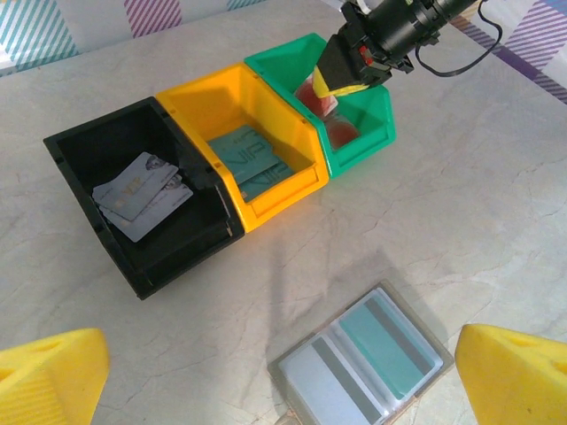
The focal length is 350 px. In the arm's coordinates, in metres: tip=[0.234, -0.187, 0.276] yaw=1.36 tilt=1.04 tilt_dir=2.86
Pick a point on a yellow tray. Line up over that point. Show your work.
Yellow tray: at (213, 93)
Spot straight below the gripper: (246, 411)
Gap right in the image ≈ -0.060 m
Gap up in the image ≈ 0.336 m
Image right, in the arm's axes = (cos(yaw), sin(yaw)) = (cos(1.36), sin(1.36)) = (0.209, 0.978)
Image up, in the arm's axes = (-sin(yaw), cos(yaw)) = (-0.978, 0.209)
Move = gap right * image right + gap up * image up = -0.060 * (0.209, 0.978) + 0.336 * (-0.978, 0.209) = (-0.341, 0.012) m
Goal = tip + move = (0.234, -0.187) + (-0.341, 0.012) = (-0.107, -0.175) m
Length of the move = sqrt((-0.341)^2 + 0.012^2) = 0.341 m
Lined up before moving (within 0.02 m)? 0.341 >= 0.02, so no
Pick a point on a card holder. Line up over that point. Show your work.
Card holder: at (359, 359)
Spot straight below the gripper: (246, 411)
Gap right in the image ≈ 0.105 m
Gap up in the image ≈ 0.044 m
Image right, in the arm's axes = (cos(yaw), sin(yaw)) = (cos(1.36), sin(1.36)) = (0.209, 0.978)
Image up, in the arm's axes = (-sin(yaw), cos(yaw)) = (-0.978, 0.209)
Move = gap right * image right + gap up * image up = 0.105 * (0.209, 0.978) + 0.044 * (-0.978, 0.209) = (-0.021, 0.112) m
Goal = tip + move = (0.234, -0.187) + (-0.021, 0.112) = (0.213, -0.075) m
Length of the move = sqrt((-0.021)^2 + 0.112^2) = 0.114 m
Lined up before moving (within 0.02 m)? 0.114 >= 0.02, so no
